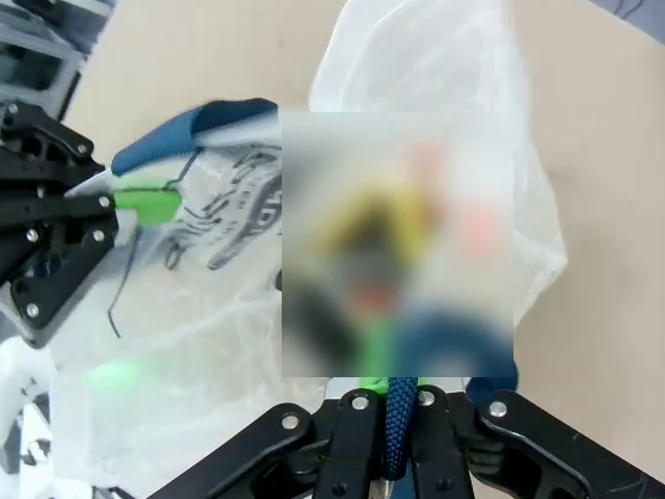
Prompt: Is the spot at column 648, row 494 more in the foreground than the spot at column 326, row 12?
Response: Yes.

Prompt: Where along the depth axis is the spot at column 648, row 198, counting from the camera?
Response: 12.6 inches.

Prompt: What's the distance from my viewpoint to the spot at column 578, row 332?
Response: 13.3 inches.

Prompt: How far is the spot at column 42, row 153 from me, looking through this camera?
Response: 7.7 inches.

